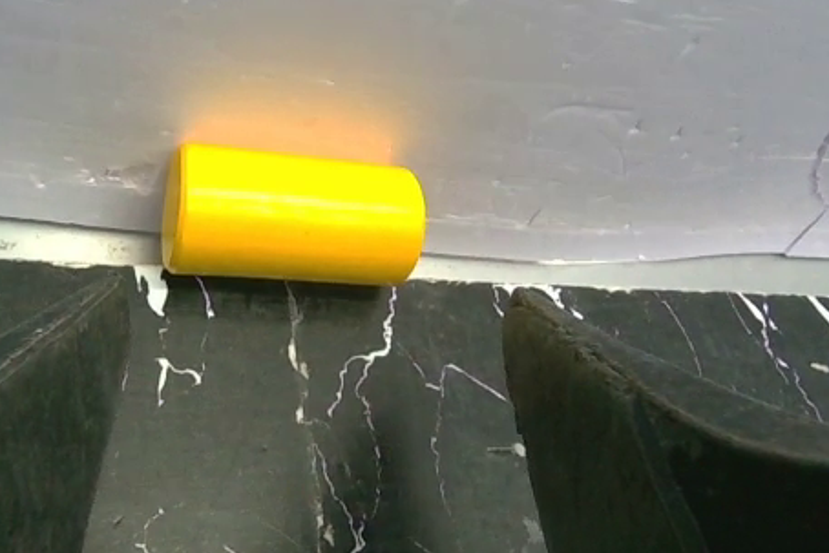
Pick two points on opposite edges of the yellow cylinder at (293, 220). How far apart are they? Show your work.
Actual size ≈ 2.8 cm
Opposite edges: (290, 278), (298, 158)
Size in the image = sqrt((298 - 290)^2 + (278 - 158)^2) = 120 px
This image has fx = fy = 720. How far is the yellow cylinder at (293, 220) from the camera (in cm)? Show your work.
Depth = focal length * actual size / size in the image = 720 * 2.8 / 120 = 16.8 cm
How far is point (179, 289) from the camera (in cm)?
16.7
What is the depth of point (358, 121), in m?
0.172
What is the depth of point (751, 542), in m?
0.062
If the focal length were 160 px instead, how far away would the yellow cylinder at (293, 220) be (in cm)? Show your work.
Depth = focal length * actual size / size in the image = 160 * 2.8 / 120 = 3.7 cm
